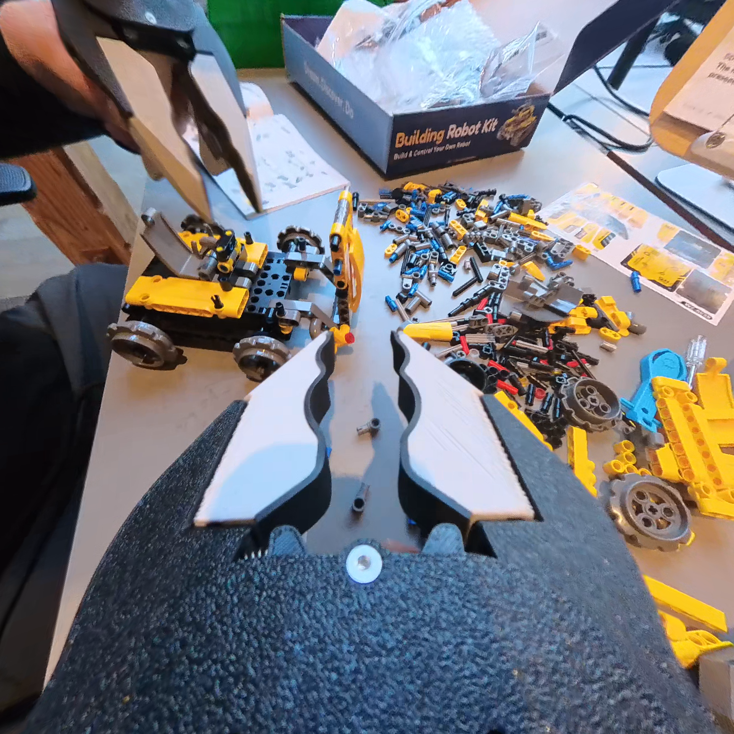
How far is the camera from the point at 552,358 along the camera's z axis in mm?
229

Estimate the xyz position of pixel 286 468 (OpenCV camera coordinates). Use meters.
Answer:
(-0.019, 0.024, 0.072)

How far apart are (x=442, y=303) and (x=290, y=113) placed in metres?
0.39

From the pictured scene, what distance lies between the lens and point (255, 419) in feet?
0.28

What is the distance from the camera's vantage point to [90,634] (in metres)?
0.05

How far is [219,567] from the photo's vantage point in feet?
0.18

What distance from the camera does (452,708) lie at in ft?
0.12

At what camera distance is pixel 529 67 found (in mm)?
317

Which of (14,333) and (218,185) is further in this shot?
(218,185)

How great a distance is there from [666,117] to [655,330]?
0.772 feet

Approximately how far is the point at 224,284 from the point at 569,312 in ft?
0.86

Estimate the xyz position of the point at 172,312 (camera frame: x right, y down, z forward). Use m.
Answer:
(-0.134, -0.037, 0.213)

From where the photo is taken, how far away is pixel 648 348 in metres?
0.25

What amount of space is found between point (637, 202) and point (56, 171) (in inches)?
47.28

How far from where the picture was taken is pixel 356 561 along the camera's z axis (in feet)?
0.17

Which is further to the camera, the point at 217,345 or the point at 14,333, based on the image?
the point at 14,333
